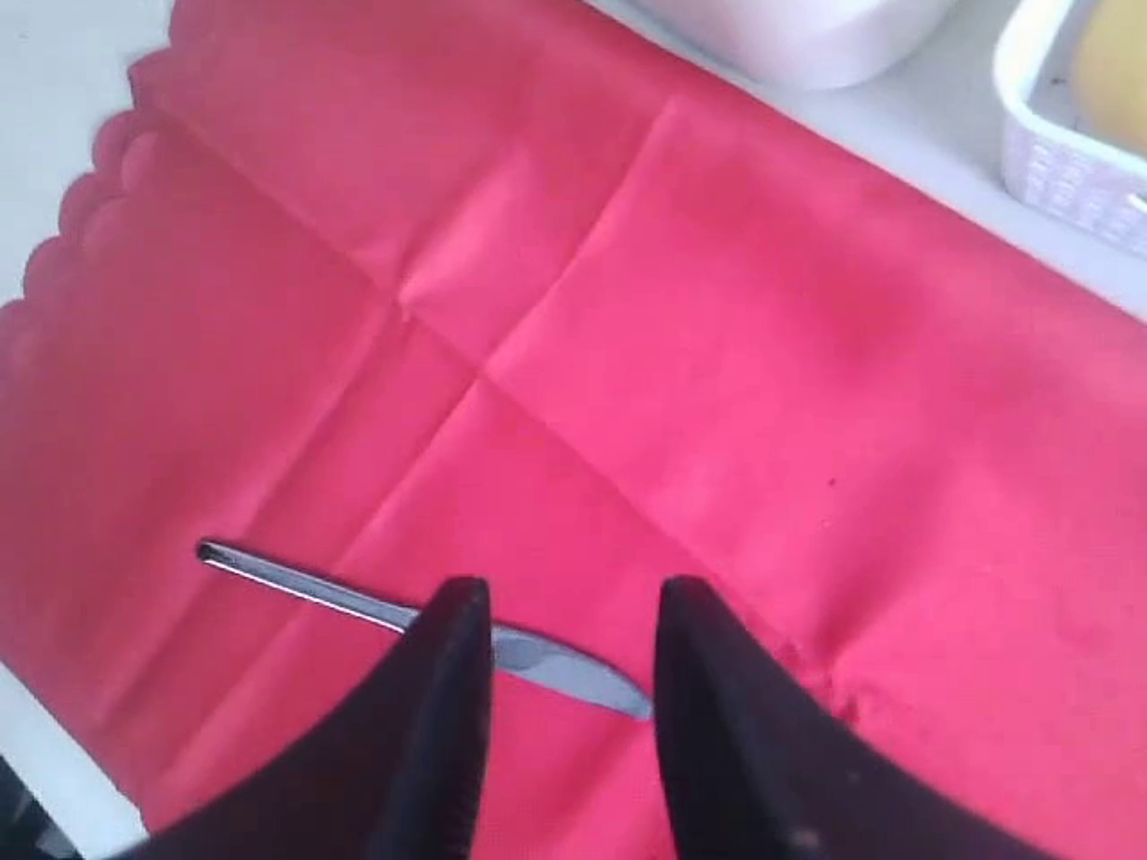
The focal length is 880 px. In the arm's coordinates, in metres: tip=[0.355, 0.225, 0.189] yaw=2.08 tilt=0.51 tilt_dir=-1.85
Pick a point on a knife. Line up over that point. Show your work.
Knife: at (540, 654)
Going straight down, the gripper lands at: (778, 495)
Gap right in the image ≈ -0.087 m
Gap up in the image ≈ -0.065 m
Image right, in the arm's axes = (cos(yaw), sin(yaw)) = (cos(2.08), sin(2.08)) = (-0.487, 0.873)
Image up, in the arm's axes = (-sin(yaw), cos(yaw)) = (-0.873, -0.487)
Move = gap right · image right + gap up · image up = -0.087 · (-0.487, 0.873) + (-0.065) · (-0.873, -0.487) = (0.099, -0.044) m
Goal = tip + move = (0.355, 0.225) + (0.099, -0.044) = (0.454, 0.181) m
Distance to move = √(0.099² + (-0.044)²) = 0.108 m
Lined up to begin with (within 0.02 m)? 0.108 ≥ 0.02, so no
